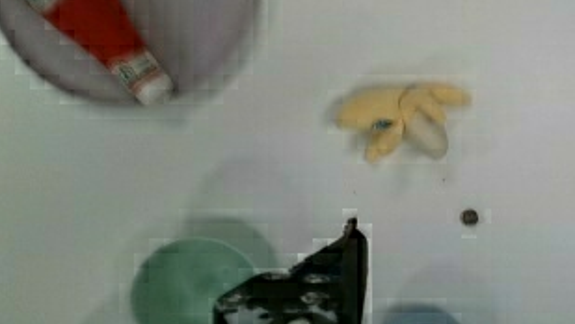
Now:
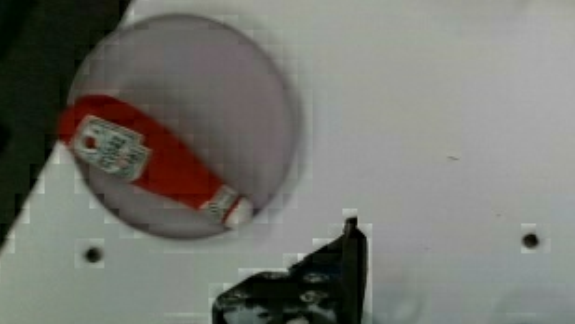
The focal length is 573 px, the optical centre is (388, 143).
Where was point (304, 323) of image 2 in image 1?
on the gripper
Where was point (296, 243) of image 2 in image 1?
hidden
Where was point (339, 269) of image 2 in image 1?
on the gripper
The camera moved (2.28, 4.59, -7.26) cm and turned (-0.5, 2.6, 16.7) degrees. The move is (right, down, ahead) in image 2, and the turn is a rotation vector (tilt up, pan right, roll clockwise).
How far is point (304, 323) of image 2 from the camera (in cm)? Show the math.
Match in image 1: it moves with the camera, so can't triangulate
Depth by eye ≈ 10.1 cm
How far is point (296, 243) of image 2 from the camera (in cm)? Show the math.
Match in image 1: hidden, so can't triangulate
Depth by eye ≈ 52.6 cm
